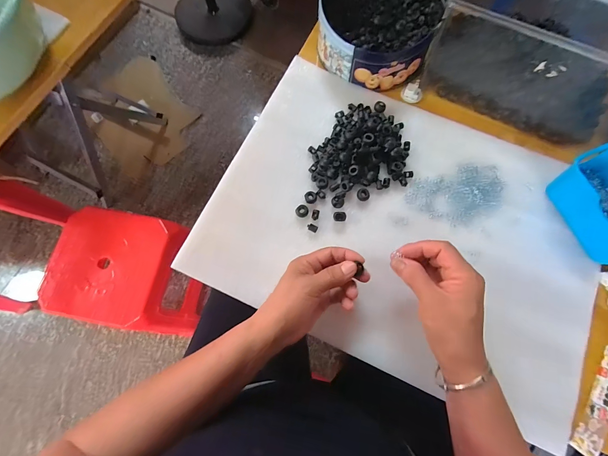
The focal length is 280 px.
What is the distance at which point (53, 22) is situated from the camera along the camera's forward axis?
495 mm

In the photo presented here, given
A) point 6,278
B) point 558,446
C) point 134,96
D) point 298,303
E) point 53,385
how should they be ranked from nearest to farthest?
point 298,303 → point 558,446 → point 53,385 → point 6,278 → point 134,96

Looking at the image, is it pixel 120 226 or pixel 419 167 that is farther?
pixel 120 226

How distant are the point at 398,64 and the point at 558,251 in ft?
1.115

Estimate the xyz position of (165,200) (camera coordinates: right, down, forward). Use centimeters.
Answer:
(-48.4, -9.5, 97.7)

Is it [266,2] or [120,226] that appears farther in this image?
[266,2]

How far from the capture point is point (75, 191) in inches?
38.56

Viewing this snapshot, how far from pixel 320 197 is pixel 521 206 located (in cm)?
27.4

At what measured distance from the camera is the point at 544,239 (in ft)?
1.221

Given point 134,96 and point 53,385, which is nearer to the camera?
point 53,385

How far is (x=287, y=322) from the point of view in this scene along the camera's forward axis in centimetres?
28.9

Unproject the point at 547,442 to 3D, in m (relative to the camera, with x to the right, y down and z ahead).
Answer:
(0.286, 0.253, 0.329)

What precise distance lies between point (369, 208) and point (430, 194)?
3.44 inches

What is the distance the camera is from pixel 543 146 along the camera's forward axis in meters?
0.420

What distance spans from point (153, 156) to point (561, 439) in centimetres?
119.9

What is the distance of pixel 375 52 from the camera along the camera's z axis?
16.29 inches

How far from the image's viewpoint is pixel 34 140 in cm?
97.2

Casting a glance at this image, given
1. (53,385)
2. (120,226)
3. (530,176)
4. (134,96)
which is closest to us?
(530,176)

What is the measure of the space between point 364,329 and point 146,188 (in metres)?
0.932

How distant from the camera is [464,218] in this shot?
38.5cm

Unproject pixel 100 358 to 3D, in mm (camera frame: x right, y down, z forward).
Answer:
(-594, 380, 816)

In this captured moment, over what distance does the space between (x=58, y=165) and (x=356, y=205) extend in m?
1.168

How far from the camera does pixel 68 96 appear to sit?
0.702m
